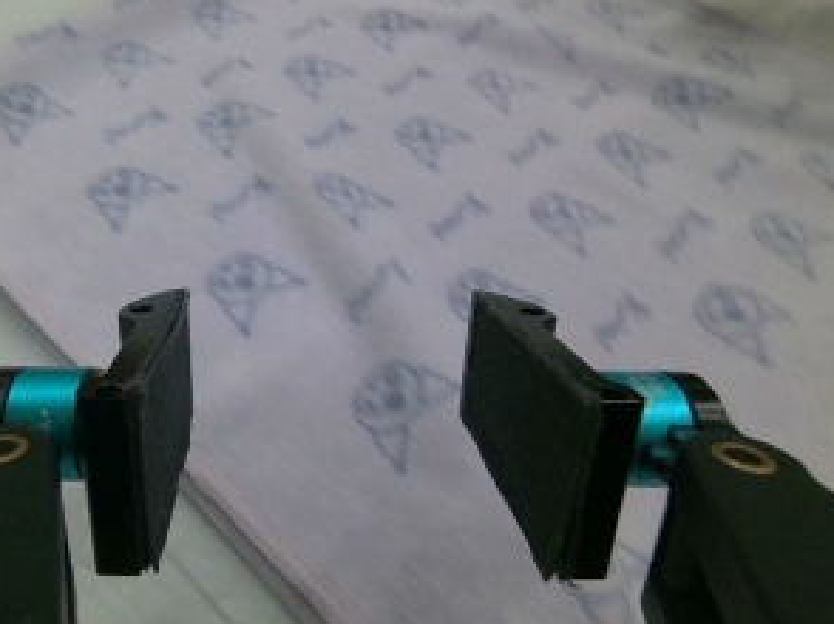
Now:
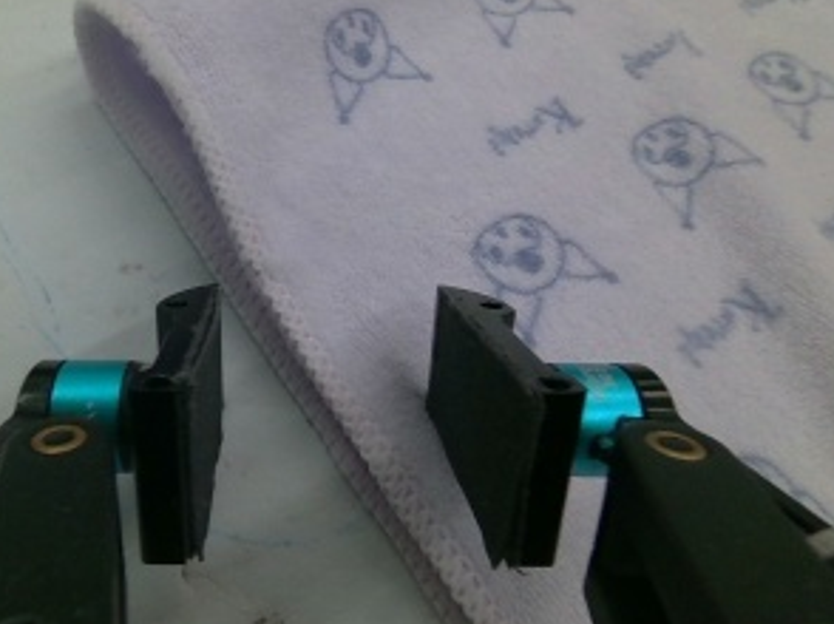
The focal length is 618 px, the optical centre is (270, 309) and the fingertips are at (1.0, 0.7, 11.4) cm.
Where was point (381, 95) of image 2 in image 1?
[42, 128]
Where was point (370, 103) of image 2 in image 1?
[33, 134]
